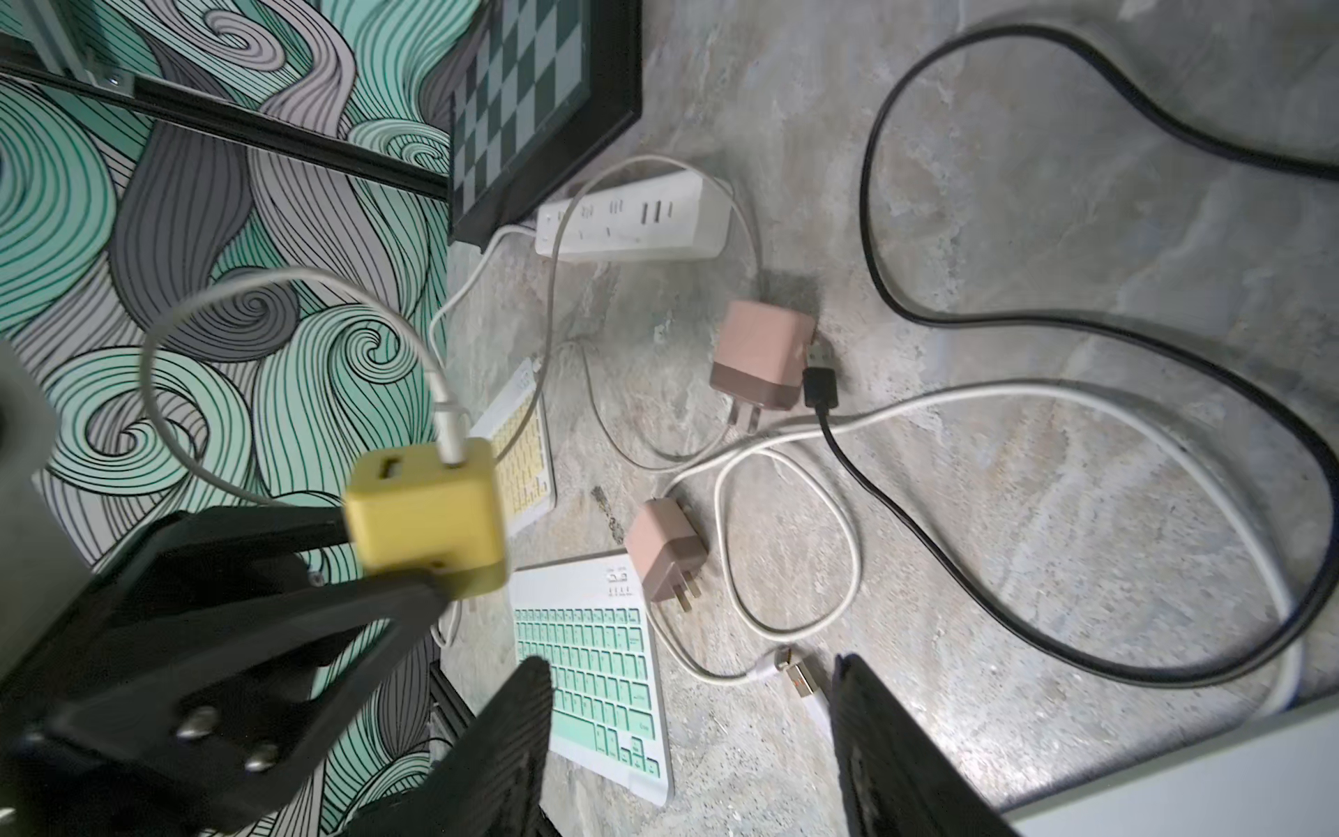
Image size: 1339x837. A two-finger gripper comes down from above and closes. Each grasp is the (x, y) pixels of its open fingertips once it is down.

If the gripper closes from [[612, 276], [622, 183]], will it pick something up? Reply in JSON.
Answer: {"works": true}

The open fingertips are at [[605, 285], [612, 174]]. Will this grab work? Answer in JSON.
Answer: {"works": true}

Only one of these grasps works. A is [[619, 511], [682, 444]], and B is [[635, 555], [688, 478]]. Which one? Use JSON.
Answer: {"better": "B", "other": "misses"}

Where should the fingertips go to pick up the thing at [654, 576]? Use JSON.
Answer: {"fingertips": [[661, 610], [704, 506]]}

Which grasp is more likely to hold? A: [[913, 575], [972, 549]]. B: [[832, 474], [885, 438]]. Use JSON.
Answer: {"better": "B", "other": "slips"}

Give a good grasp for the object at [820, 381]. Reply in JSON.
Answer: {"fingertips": [[835, 474], [883, 442]]}

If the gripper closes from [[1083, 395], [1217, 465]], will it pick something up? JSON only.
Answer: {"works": false, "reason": "slips"}

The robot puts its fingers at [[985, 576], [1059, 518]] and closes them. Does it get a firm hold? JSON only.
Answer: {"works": false, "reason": "misses"}

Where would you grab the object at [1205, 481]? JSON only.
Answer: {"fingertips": [[1116, 468], [1202, 400]]}

